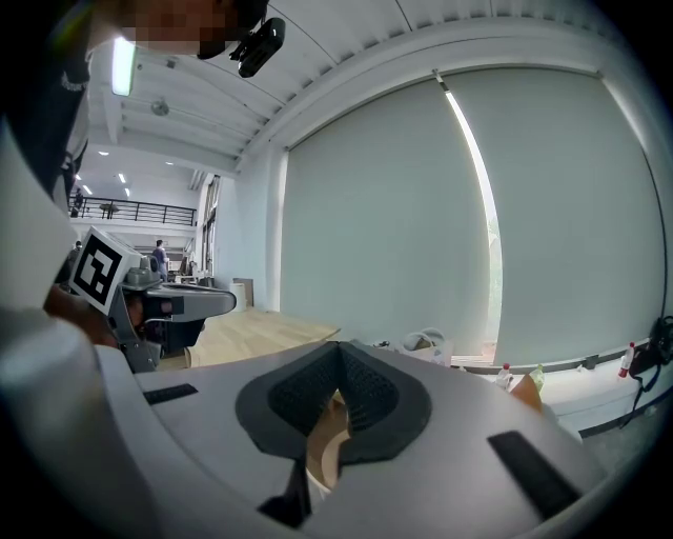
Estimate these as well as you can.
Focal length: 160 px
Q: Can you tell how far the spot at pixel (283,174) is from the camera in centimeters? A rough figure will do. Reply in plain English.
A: Maybe 169 centimeters.
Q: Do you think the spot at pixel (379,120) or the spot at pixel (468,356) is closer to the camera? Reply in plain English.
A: the spot at pixel (468,356)
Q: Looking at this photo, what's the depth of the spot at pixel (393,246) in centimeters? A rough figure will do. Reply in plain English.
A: It's 101 centimeters away.
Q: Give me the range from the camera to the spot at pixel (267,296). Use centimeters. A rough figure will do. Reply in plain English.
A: 154 centimeters, roughly.
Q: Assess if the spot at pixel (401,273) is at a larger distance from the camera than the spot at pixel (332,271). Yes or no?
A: no
